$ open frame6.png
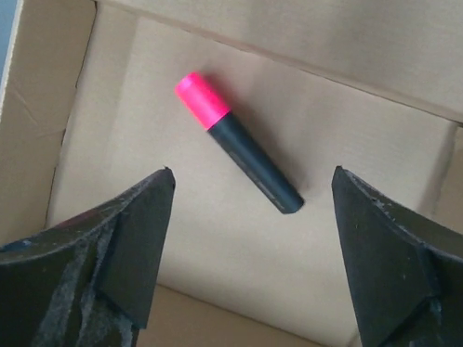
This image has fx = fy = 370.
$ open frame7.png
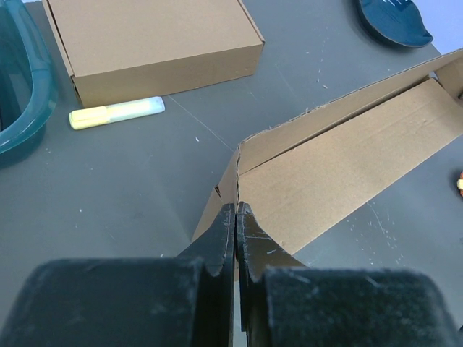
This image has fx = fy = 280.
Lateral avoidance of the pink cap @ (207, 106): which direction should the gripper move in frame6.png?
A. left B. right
B
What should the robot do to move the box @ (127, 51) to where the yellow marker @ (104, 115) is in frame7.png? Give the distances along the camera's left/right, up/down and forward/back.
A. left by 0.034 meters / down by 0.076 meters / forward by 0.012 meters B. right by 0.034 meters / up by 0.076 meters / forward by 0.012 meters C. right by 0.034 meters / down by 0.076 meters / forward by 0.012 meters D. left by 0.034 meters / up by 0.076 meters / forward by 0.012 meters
A
